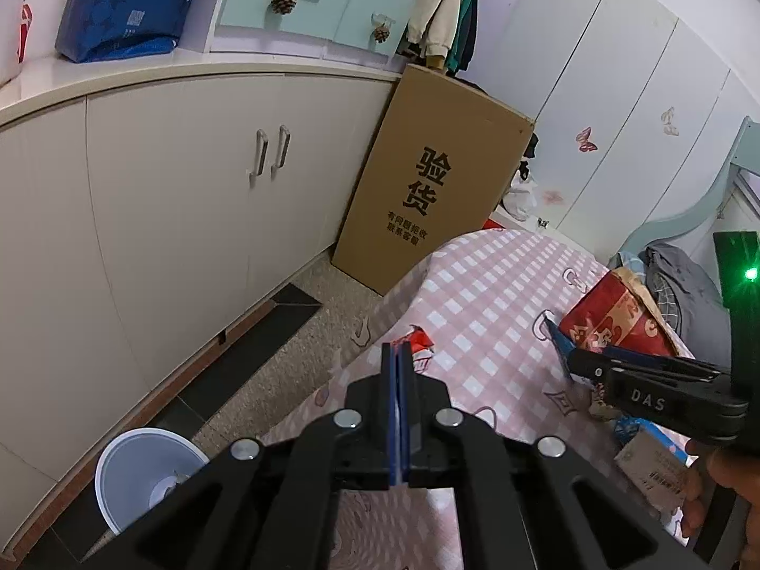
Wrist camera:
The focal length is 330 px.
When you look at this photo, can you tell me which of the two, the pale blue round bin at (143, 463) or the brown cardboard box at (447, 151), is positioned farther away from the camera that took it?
brown cardboard box
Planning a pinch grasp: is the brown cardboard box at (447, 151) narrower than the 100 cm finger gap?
Yes
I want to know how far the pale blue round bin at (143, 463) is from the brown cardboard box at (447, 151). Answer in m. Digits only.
1.135
